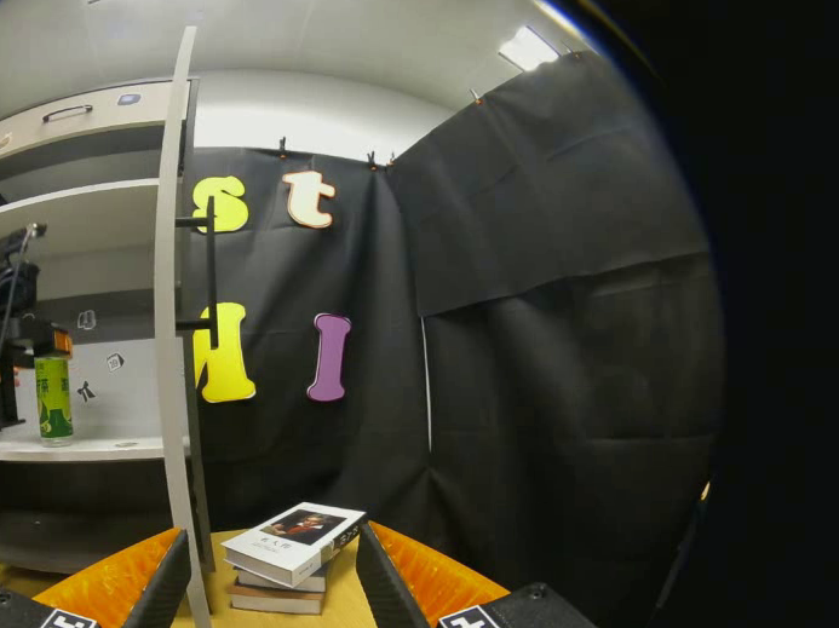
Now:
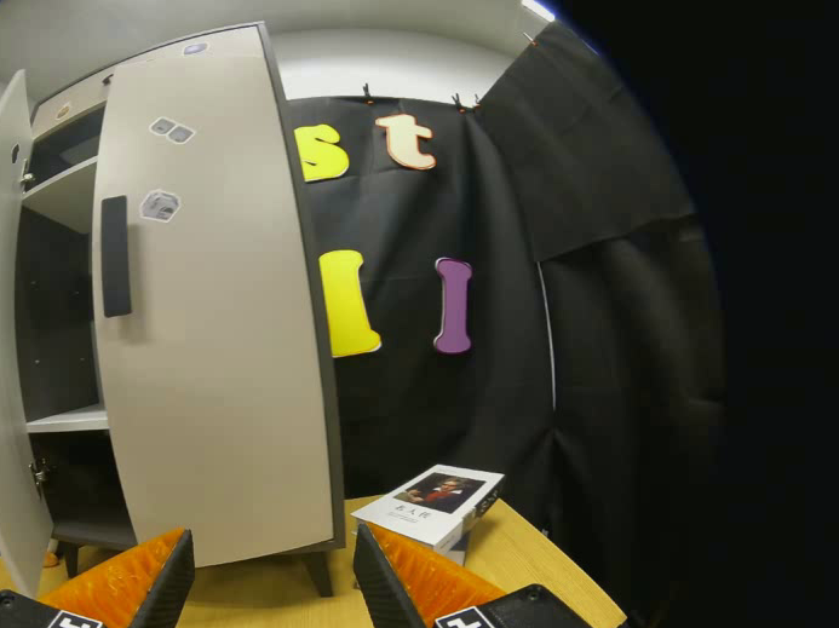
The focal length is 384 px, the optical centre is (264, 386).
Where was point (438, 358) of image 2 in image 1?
[311, 405]
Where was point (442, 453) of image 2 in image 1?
[313, 491]
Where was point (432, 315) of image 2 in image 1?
[307, 366]
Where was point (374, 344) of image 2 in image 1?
[249, 391]
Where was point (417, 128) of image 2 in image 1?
[321, 186]
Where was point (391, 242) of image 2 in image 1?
[274, 297]
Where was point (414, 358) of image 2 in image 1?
[287, 405]
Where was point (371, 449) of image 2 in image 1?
[243, 486]
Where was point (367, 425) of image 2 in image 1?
[241, 465]
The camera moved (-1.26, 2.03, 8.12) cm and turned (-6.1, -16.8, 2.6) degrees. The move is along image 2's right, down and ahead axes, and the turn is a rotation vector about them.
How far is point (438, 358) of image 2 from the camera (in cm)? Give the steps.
In image 1: (311, 405)
Lens distortion: too large to triangulate
Depth: about 98.1 cm
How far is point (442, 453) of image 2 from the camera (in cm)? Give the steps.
In image 1: (313, 491)
Lens distortion: too large to triangulate
Depth: about 102.1 cm
